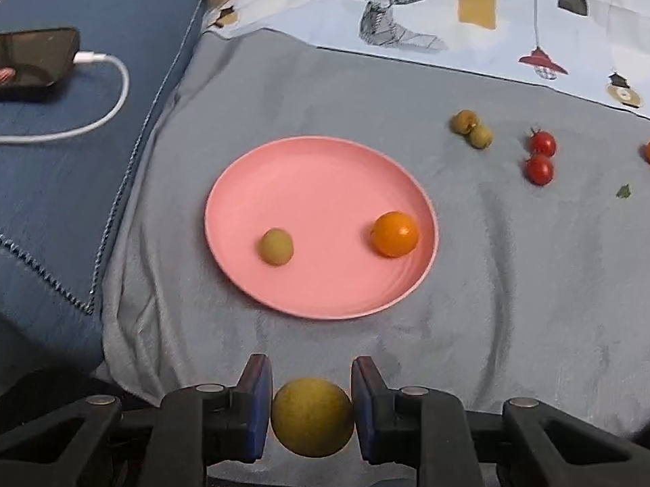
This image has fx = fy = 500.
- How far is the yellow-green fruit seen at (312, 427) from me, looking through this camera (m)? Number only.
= 0.126
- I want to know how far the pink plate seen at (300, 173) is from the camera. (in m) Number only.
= 0.479
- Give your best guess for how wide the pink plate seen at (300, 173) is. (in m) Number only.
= 0.201
